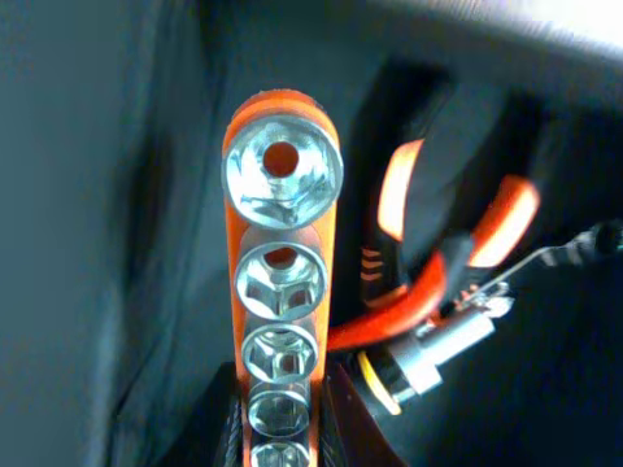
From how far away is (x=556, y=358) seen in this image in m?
0.204

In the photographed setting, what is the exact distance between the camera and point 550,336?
0.659 feet

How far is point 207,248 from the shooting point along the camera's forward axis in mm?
176

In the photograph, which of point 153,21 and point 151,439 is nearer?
point 153,21

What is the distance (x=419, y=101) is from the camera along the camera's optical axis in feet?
0.535

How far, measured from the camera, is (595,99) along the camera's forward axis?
16.7cm

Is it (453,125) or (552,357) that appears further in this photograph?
(552,357)

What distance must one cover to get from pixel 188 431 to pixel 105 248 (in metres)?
0.131

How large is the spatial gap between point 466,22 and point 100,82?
0.136 m

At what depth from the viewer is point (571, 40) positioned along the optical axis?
160 millimetres

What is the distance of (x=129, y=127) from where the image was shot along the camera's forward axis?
157 mm

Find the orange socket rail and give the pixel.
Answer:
(234, 239)

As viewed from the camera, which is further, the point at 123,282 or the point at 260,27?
the point at 123,282

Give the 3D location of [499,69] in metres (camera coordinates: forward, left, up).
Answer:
(0.162, -0.070, 0.061)

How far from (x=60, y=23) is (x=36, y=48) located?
0.043ft

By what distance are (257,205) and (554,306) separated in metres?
0.180

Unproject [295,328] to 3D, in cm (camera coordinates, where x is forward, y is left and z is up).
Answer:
(7.4, 0.3, -1.7)

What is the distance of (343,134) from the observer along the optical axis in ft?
0.540
